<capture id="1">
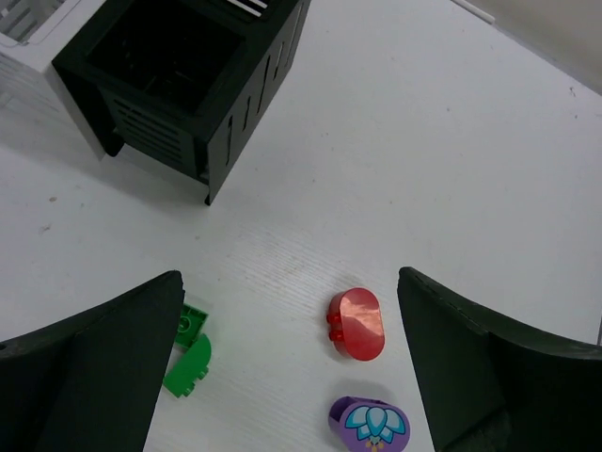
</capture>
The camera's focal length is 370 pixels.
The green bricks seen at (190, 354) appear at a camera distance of 29.3 cm.
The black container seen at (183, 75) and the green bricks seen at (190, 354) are 23.8 cm apart.
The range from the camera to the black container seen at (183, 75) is 32.8 cm.
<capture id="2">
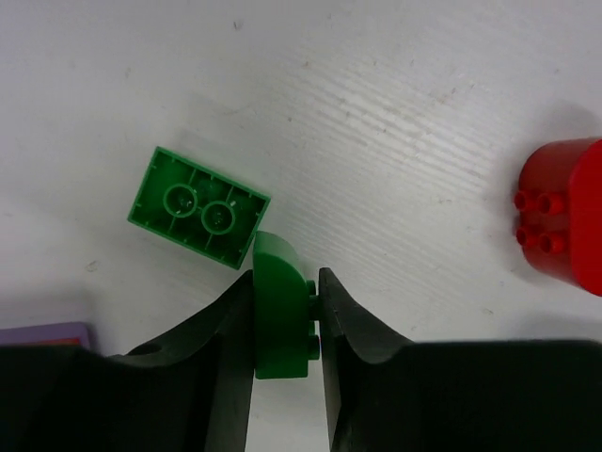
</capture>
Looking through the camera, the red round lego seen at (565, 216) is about 14.2 cm away.
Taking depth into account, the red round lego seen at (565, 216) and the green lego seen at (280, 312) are 11.5 cm apart.
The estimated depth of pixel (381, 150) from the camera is 16.4 cm.
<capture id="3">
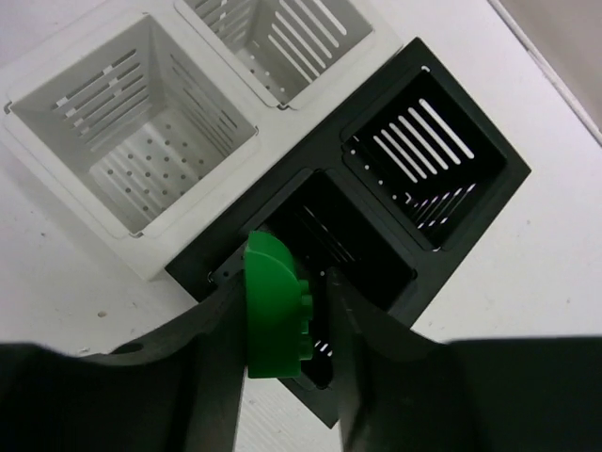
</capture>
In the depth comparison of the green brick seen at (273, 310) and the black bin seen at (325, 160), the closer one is the green brick.
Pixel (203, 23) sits 17.8 cm from the camera.
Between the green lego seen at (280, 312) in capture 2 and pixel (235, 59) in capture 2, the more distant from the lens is pixel (235, 59) in capture 2.
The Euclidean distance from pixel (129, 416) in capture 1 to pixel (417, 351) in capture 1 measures 9.0 cm.
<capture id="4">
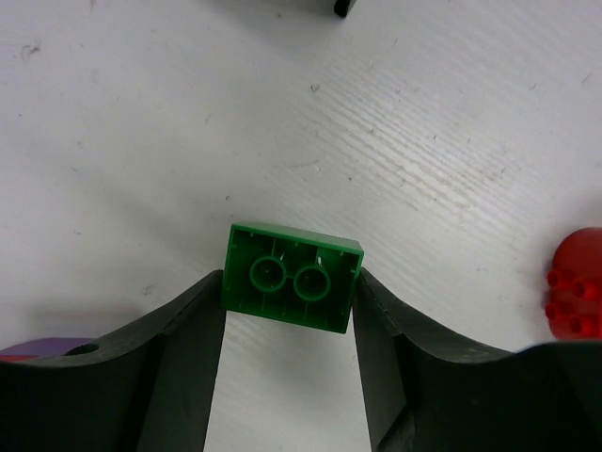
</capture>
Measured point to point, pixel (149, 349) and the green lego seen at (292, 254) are 6.4 cm apart.
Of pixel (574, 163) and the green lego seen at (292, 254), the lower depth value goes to the green lego seen at (292, 254).
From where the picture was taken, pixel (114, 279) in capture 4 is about 17.9 cm away.
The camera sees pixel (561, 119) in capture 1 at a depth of 49.7 cm.
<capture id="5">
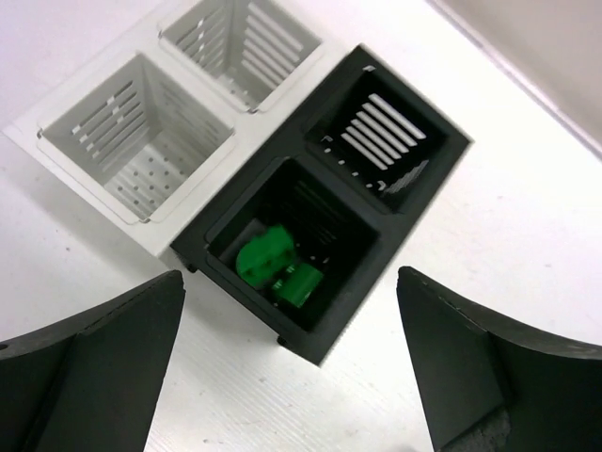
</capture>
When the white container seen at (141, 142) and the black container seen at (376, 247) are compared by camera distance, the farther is the white container.
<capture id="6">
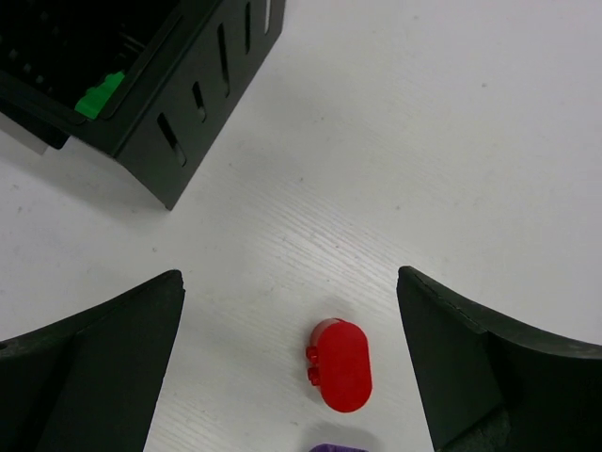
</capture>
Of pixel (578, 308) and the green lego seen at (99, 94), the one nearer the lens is the green lego seen at (99, 94).
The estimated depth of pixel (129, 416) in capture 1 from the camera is 10.3 cm.
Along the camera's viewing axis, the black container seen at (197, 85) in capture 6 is 21.9 cm out.
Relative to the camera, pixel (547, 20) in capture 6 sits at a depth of 37.8 cm.
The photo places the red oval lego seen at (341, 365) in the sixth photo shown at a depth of 26.5 cm.
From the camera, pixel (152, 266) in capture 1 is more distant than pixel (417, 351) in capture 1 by 20.7 cm.
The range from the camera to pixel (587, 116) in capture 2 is 16.4 cm.
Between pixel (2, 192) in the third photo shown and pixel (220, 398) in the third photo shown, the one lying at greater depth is pixel (2, 192) in the third photo shown.
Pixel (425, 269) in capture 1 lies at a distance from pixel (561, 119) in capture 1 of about 31.1 cm.
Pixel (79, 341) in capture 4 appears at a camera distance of 17.9 cm.
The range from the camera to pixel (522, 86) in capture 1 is 49.6 cm.
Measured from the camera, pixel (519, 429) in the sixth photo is 6.8 cm away.
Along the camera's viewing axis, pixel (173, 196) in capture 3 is 26.8 cm out.
